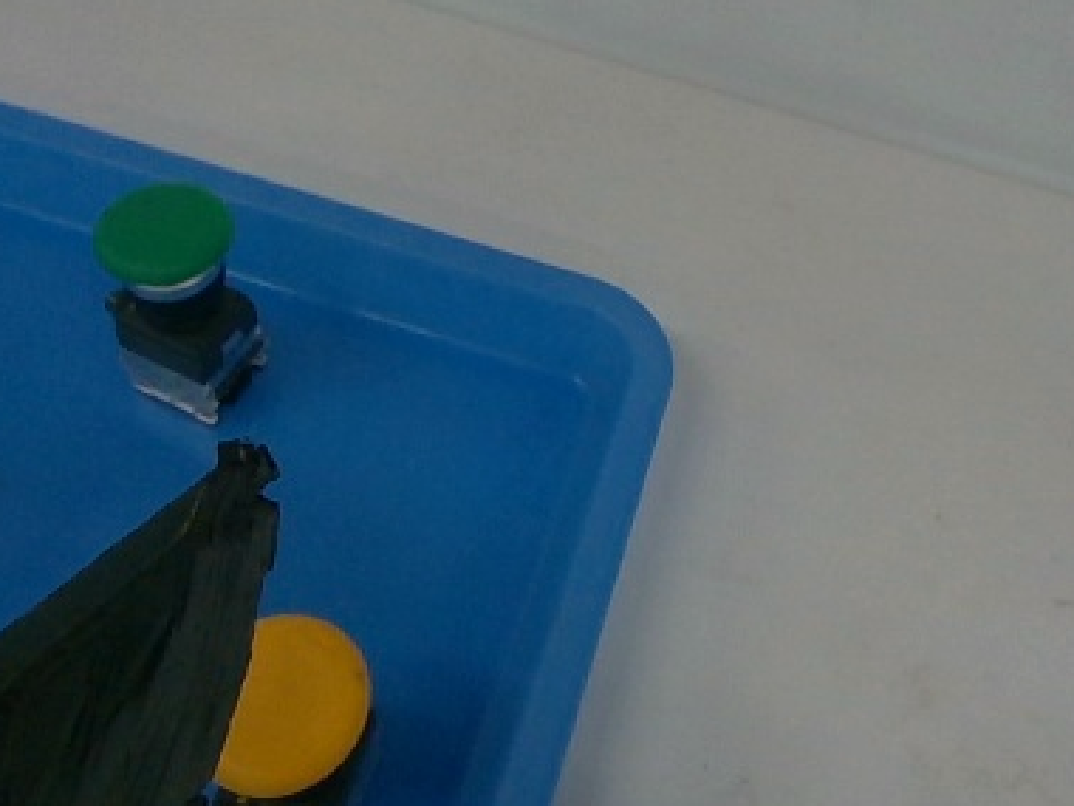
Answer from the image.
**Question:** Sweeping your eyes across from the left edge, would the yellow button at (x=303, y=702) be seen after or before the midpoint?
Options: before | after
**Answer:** before

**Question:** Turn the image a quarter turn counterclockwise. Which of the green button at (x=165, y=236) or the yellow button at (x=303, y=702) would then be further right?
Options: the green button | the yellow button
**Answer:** the yellow button

